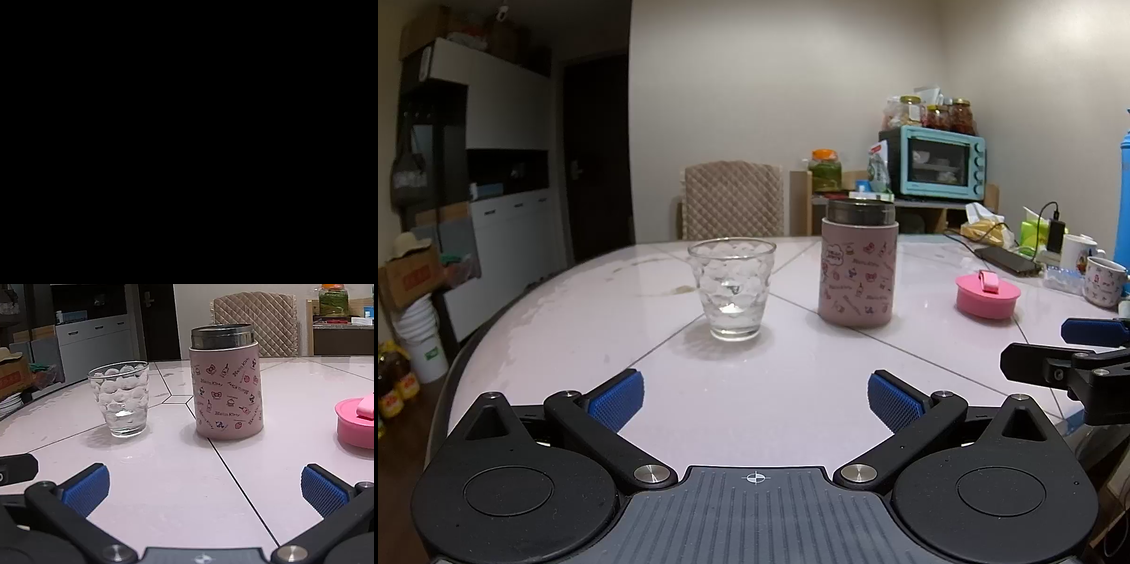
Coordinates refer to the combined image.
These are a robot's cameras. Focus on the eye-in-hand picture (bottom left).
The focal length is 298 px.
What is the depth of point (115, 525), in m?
0.220
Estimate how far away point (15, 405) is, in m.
1.924
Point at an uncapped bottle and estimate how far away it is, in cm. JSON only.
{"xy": [226, 383], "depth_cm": 33.3}
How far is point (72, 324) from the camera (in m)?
2.449
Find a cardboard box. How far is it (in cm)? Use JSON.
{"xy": [5, 379], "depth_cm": 185.4}
